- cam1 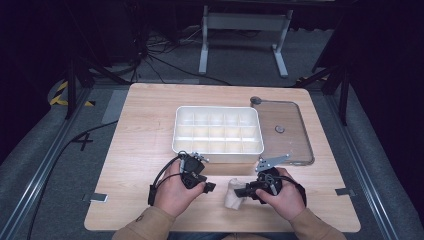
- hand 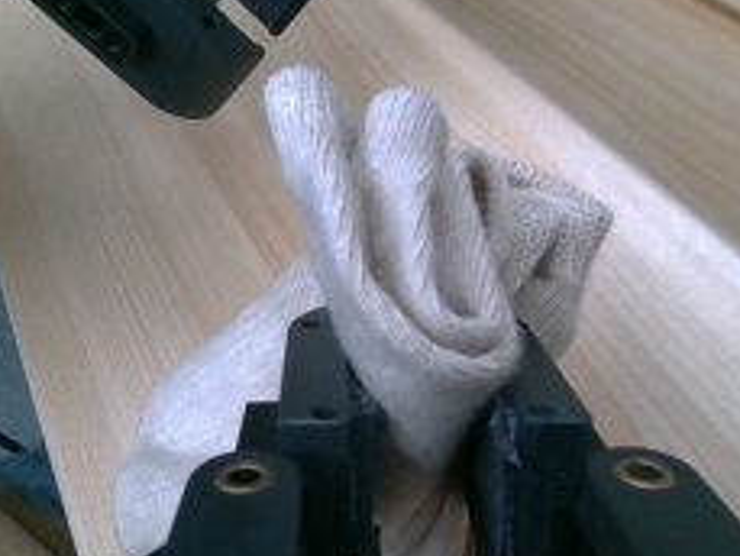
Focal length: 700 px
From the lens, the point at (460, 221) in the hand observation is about 81 millimeters away.
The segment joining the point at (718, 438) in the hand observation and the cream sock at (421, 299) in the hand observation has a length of 89 millimeters.
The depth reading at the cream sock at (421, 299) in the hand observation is 76 millimeters.
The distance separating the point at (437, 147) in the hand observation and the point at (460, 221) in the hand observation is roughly 9 millimeters.
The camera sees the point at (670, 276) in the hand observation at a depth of 153 millimeters.
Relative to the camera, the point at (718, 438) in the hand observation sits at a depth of 134 millimeters.
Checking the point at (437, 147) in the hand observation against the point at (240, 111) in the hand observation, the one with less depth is the point at (437, 147) in the hand observation.
